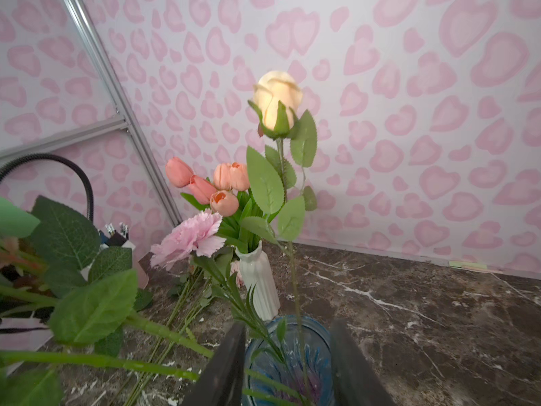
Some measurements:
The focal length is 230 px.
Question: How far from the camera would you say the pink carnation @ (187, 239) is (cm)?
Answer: Looks like 20.8 centimeters.

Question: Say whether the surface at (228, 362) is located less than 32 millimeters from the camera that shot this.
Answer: No

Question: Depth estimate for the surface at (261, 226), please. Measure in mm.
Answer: 270 millimeters, roughly.

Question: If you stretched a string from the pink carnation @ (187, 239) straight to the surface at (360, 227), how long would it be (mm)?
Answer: ~524 millimeters

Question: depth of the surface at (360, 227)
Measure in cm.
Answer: That's 61.7 centimeters.

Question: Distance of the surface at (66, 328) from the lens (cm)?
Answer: Maybe 13.4 centimeters.

